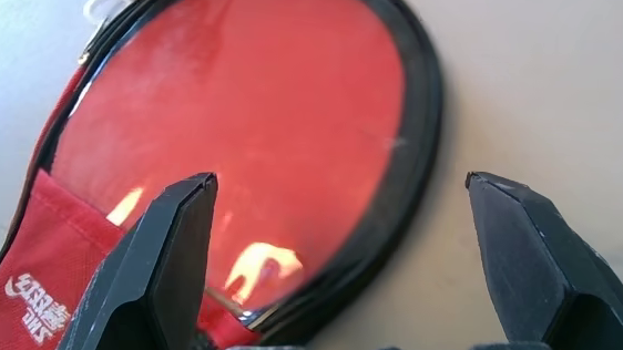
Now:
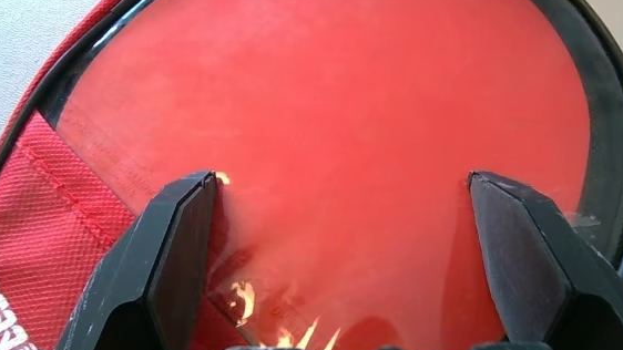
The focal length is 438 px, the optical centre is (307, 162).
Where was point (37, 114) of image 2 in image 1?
[40, 168]
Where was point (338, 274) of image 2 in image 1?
[240, 222]
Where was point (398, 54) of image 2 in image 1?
[266, 67]
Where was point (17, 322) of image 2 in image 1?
[45, 293]
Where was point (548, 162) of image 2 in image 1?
[376, 114]
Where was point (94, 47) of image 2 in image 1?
[68, 116]
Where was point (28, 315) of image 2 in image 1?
[52, 287]
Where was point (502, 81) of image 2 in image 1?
[340, 66]
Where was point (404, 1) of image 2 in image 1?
[268, 28]
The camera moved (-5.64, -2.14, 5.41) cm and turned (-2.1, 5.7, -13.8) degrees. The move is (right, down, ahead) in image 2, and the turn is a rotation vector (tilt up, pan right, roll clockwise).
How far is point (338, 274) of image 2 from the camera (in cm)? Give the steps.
Same point in image 1: (240, 222)
Lens distortion: small
Corrected for the turn = (240, 222) rotated by (2.1, -5.7, 13.8) degrees = (185, 184)
Disparity in x = 185 − 338 = -153 px
Pixels from centre = 185 − 307 = -122 px
Depth = (focal length × move right − pixels from centre × move ahead) / disparity = (438 × (-5.64) − (-122) × 5.41) / (-153) = (-2470.32 − (-660.02)) / (-153) = -1810.3 / (-153) = 11.8 cm
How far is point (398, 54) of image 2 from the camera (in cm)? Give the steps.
Same point in image 1: (266, 67)
Lens distortion: small
Corrected for the turn = (266, 67) rotated by (2.1, -5.7, 13.8) degrees = (248, 36)
Disparity in x = 248 − 398 = -150 px
Pixels from centre = 248 − 307 = -59 px
Depth = (focal length × move right − pixels from centre × move ahead) / disparity = (438 × (-5.64) − (-59) × 5.41) / (-150) = (-2470.32 − (-319.19)) / (-150) = -2151.13 / (-150) = 14.3 cm
